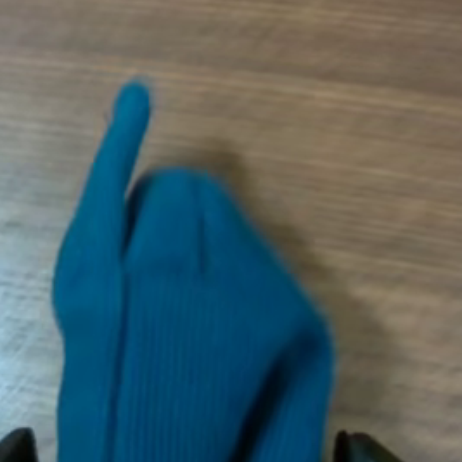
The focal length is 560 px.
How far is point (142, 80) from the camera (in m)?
0.130
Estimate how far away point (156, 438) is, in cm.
8.7
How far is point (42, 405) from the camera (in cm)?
11.5
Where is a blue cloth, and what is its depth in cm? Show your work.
Position in the image: (198, 341)
Edge pixels: (59, 322), (326, 332)
Apparent size = √((326 - 59)² + (332 - 322)²) = 267 px
Actual size ≈ 4.8 cm
Distance = focal length · actual size / apparent size = 560 · 4.8 / 267 = 10.1 cm
